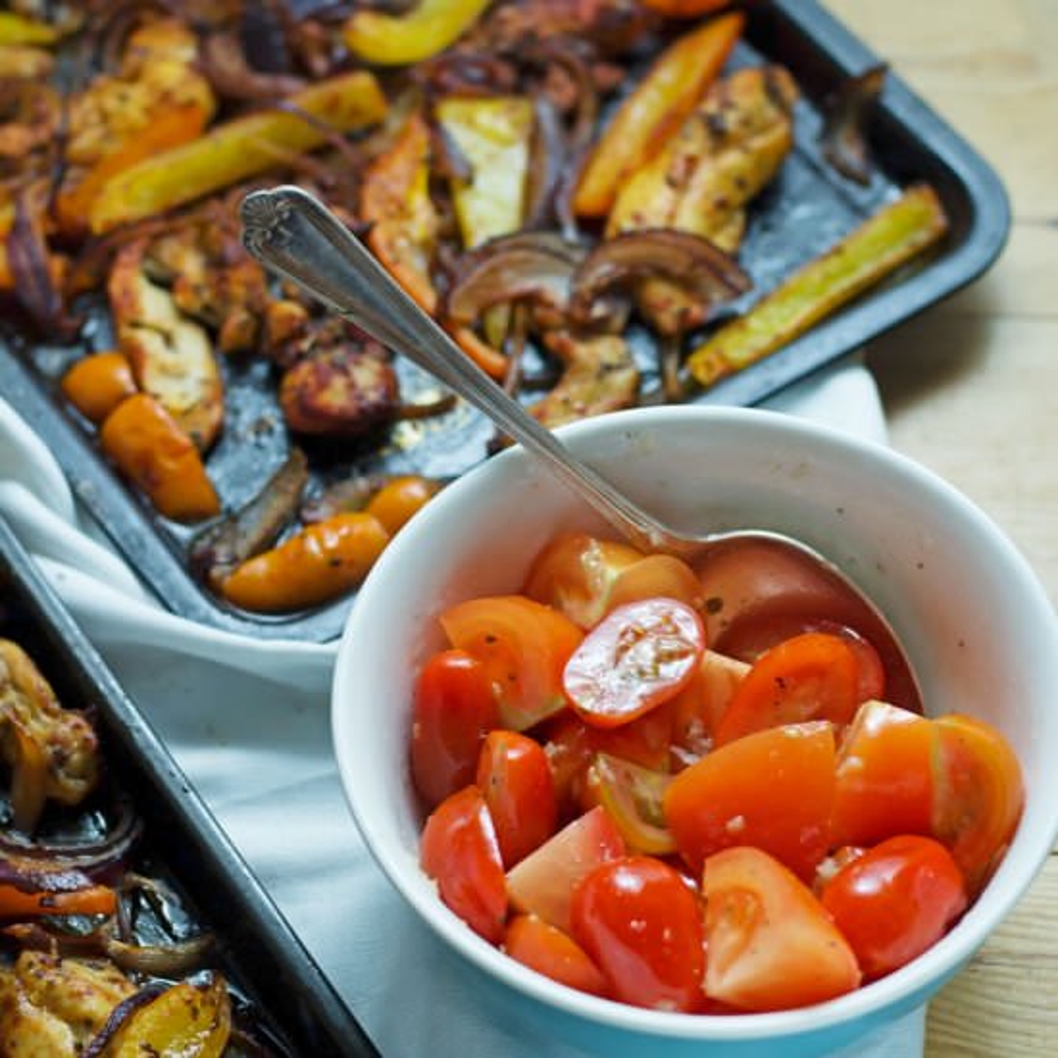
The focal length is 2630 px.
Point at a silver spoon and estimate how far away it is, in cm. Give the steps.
Location: (439, 354)
Edge pixels: (243, 210), (918, 695)
Size in pixels = √((918 − 243)² + (695 − 210)²) = 831 px
True size ≈ 17.0 cm
Distance from the camera = focal length × true size / size in pixels = 2630 × 17.0 / 831 = 53.8 cm
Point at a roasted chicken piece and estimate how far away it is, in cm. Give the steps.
Location: (710, 177)
Edge pixels: (639, 304), (774, 66)
Size in pixels = √((774 − 639)² + (304 − 66)²) = 274 px
True size ≈ 7.3 cm
Distance from the camera = focal length × true size / size in pixels = 2630 × 7.3 / 274 = 70.1 cm
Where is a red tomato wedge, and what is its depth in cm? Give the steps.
Location: (976, 795)
Edge pixels: (970, 716), (982, 887)
Size in pixels = √((982 − 970)² + (887 − 716)²) = 171 px
True size ≈ 3.3 cm
Distance from the camera = focal length × true size / size in pixels = 2630 × 3.3 / 171 = 50.8 cm
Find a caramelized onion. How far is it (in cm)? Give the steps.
Location: (658, 264)
Edge pixels: (574, 274), (737, 262)
Size in pixels = √((737 − 574)² + (274 − 262)²) = 163 px
True size ≈ 4.2 cm
Distance from the camera = focal length × true size / size in pixels = 2630 × 4.2 / 163 = 67.8 cm
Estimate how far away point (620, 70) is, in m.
0.733
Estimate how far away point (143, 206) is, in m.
0.704
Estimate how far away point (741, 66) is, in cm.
73.8
